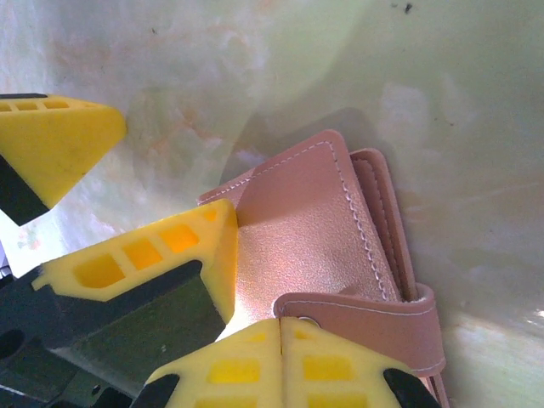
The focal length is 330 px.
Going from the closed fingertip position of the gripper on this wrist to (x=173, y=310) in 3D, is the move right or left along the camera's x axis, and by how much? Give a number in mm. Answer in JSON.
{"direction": "left", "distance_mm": 28}

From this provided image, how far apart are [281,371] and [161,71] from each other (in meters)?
0.133

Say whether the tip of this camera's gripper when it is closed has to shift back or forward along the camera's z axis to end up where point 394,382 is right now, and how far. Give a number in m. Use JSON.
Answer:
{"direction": "back", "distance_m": 0.034}

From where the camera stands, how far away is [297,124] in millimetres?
110

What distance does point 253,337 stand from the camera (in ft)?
0.258

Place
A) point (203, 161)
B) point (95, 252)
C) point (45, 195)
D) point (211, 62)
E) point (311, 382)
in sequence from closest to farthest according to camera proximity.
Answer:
point (311, 382), point (95, 252), point (211, 62), point (203, 161), point (45, 195)

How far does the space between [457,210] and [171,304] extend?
7.9 centimetres

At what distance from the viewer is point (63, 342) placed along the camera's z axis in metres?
0.068

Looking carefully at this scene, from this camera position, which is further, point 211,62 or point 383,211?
point 211,62

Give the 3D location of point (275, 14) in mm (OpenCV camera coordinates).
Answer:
(0, -60, 103)

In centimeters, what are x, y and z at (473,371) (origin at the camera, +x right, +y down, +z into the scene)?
(5.9, 4.9, 9.7)

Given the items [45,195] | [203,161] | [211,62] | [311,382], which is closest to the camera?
[311,382]

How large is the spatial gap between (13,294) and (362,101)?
10.1 centimetres

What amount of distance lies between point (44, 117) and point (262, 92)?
4.24 inches

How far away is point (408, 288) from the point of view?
9.6 cm

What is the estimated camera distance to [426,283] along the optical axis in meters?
0.098

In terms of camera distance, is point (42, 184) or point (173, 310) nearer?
point (173, 310)

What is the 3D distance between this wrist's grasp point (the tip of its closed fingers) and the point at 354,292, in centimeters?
2.5

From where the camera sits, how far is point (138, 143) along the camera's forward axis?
0.175m

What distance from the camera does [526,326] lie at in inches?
3.33

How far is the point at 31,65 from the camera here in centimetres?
23.2

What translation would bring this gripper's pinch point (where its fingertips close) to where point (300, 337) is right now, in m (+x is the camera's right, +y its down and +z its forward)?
(0.004, -0.005, -0.015)

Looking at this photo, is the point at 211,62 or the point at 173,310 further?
the point at 211,62

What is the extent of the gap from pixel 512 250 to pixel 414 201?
0.085 ft

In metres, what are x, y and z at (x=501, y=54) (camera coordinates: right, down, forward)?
(0.050, -0.033, 0.072)

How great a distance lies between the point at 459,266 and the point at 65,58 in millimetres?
232

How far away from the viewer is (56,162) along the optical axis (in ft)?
0.535
